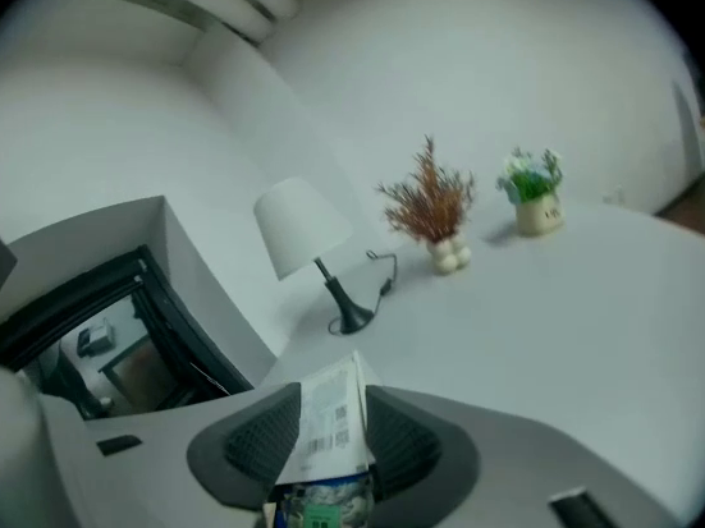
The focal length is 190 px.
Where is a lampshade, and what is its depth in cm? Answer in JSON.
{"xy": [301, 225], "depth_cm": 34.6}
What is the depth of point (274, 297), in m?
0.66
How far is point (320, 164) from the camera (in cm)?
80.6
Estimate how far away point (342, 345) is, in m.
0.44
